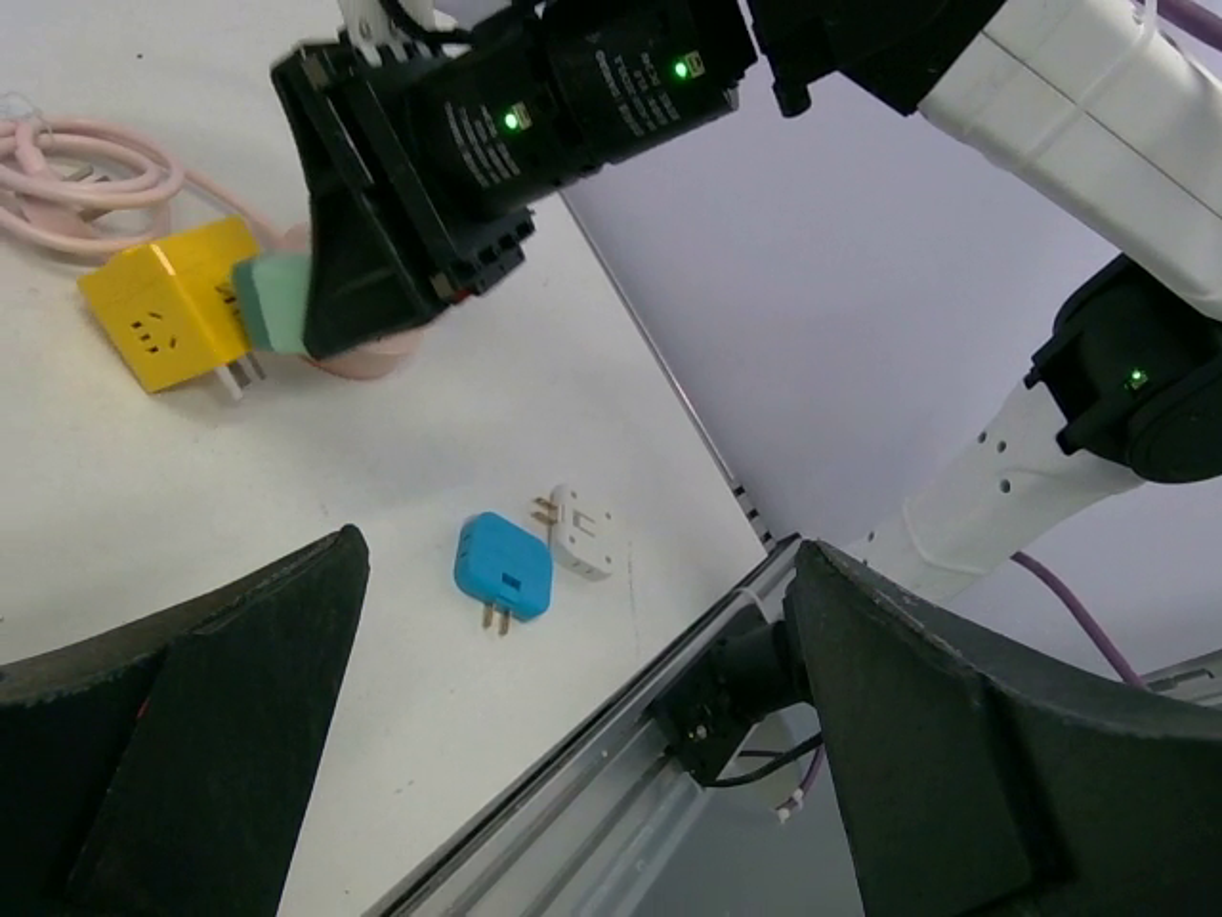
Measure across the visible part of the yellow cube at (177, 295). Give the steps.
Physical size ≈ 6.0 cm
Edge pixels: (158, 239), (205, 374)
Size in pixels = √((205 − 158)² + (374 − 239)²) = 143 px
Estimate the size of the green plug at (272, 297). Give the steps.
Physical size ≈ 4.1 cm
Edge pixels: (272, 255), (272, 350)
Size in pixels = 350 − 255 = 95 px
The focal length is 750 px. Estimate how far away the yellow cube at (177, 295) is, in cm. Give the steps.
Distance = focal length × physical size ÷ size in pixels = 750 × 6.0 ÷ 143 = 31.5 cm
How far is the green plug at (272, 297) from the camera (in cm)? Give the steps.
Distance = focal length × physical size ÷ size in pixels = 750 × 4.1 ÷ 95 = 32.4 cm
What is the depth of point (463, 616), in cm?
44.1
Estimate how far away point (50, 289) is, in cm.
35.0
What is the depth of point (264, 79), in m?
0.540
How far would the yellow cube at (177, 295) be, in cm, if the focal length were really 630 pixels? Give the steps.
Distance = focal length × physical size ÷ size in pixels = 630 × 6.0 ÷ 143 = 26.4 cm
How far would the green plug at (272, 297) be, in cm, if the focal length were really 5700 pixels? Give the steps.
Distance = focal length × physical size ÷ size in pixels = 5700 × 4.1 ÷ 95 = 246.0 cm
